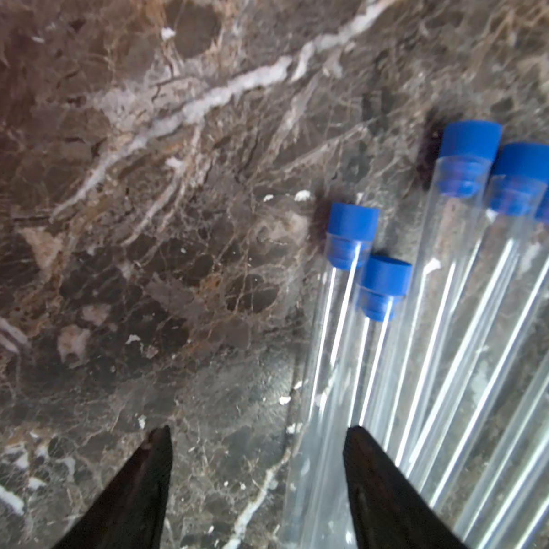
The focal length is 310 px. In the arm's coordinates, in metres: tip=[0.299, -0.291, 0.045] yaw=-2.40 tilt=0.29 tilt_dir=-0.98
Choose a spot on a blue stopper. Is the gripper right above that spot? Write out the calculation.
Blue stopper: pixel (468, 142)
Spot straight below the gripper: (251, 387)
Gap right in the picture ≈ 0.067 m
Gap up in the picture ≈ 0.085 m
Picture right, in the arm's axes = (cos(yaw), sin(yaw)) = (cos(-2.40), sin(-2.40)) = (-0.737, -0.675)
Picture up, in the arm's axes = (-sin(yaw), cos(yaw)) = (0.675, -0.737)
Move = gap right × picture right + gap up × picture up = 0.067 × (-0.737, -0.675) + 0.085 × (0.675, -0.737) = (0.008, -0.108) m
New position = tip + move = (0.299, -0.291) + (0.008, -0.108) = (0.307, -0.399) m
Length of the move = √(0.008² + (-0.108)²) = 0.108 m
Lined up (within 0.02 m)? 0.108 ≥ 0.02, so no
